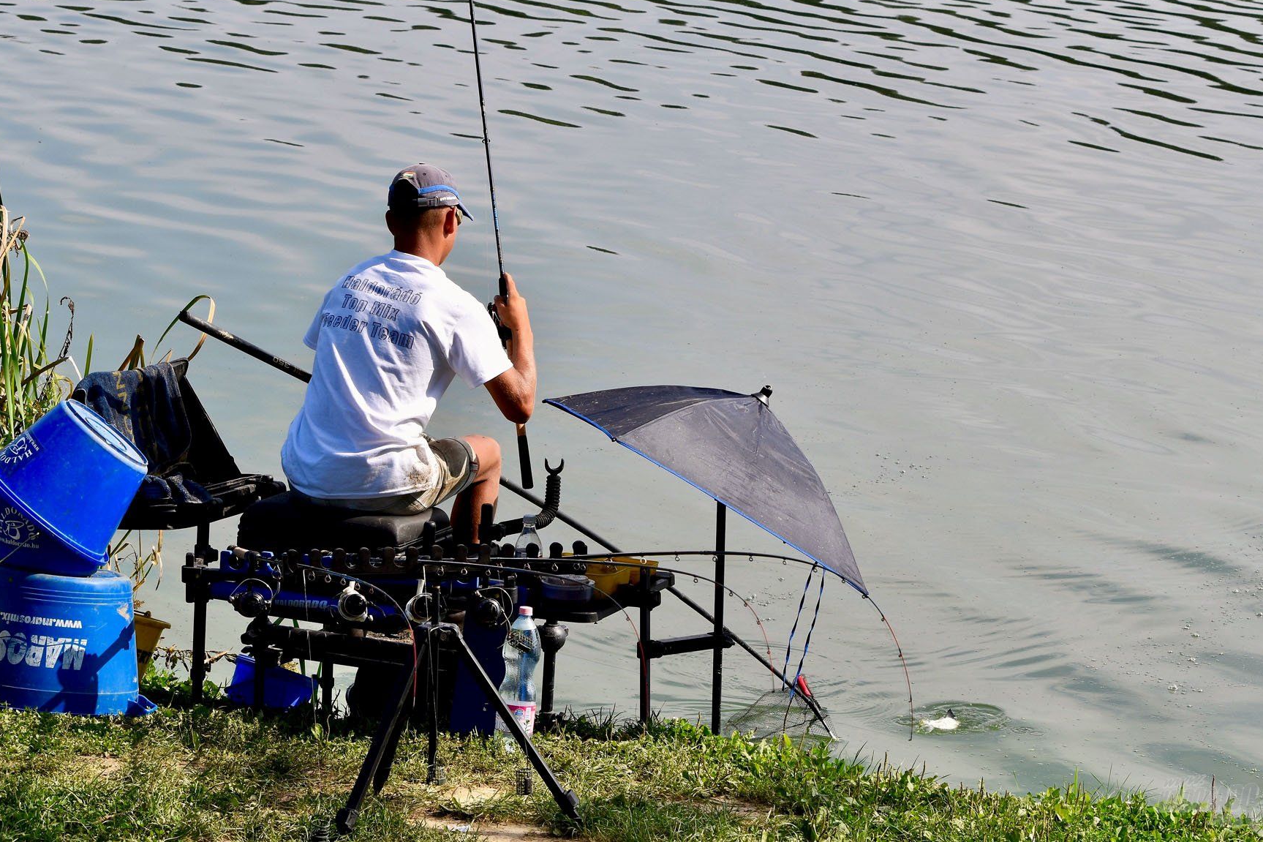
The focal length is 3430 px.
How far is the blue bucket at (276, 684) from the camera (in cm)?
993.7
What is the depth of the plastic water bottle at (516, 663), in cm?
939.1
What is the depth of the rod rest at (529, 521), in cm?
1015.6
